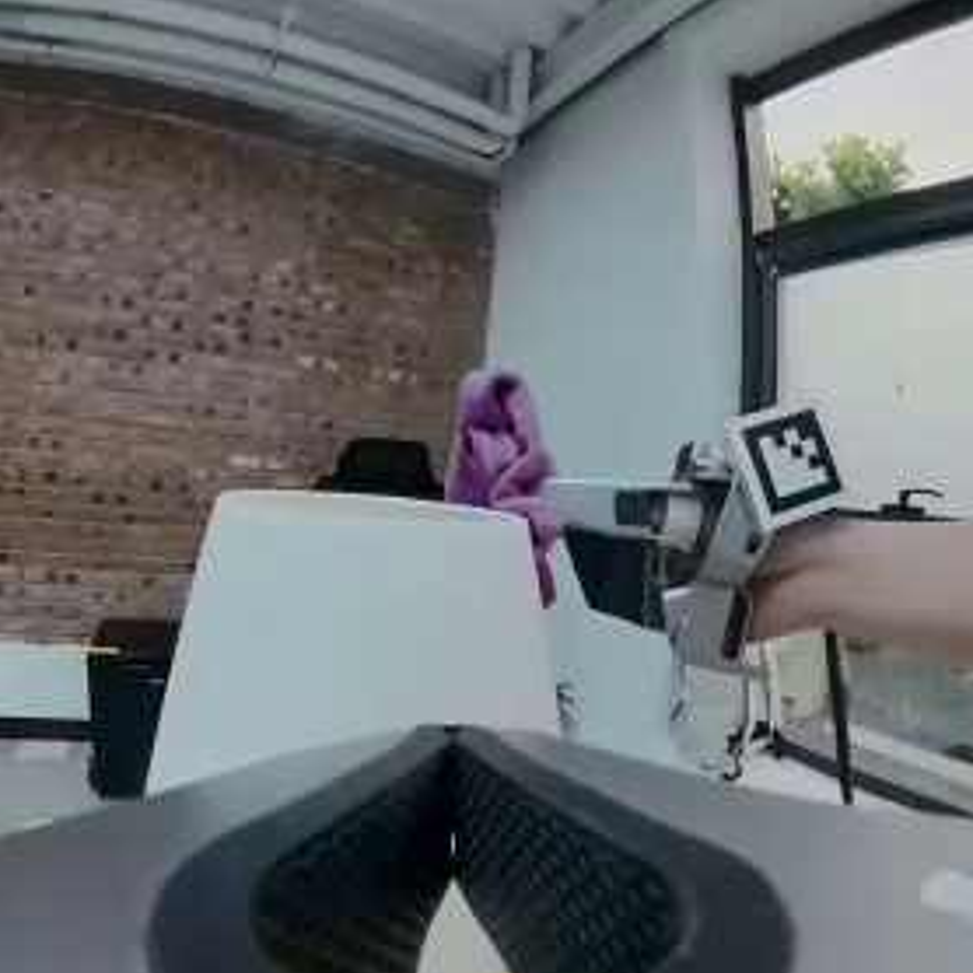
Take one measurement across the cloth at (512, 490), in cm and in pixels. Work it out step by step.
Real span ~ 6.0 cm
Edge pixels: (446, 490), (551, 490)
Span in the image = 551 - 446 = 105 px
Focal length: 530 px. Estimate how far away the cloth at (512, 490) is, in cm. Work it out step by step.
Depth = focal length * real span / span in the image = 530 * 6.0 / 105 = 30.3 cm
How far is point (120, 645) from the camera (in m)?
1.431
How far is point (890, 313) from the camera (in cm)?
111.1
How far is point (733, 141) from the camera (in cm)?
147.9
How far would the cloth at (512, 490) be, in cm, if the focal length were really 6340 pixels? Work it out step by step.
Depth = focal length * real span / span in the image = 6340 * 6.0 / 105 = 362.3 cm
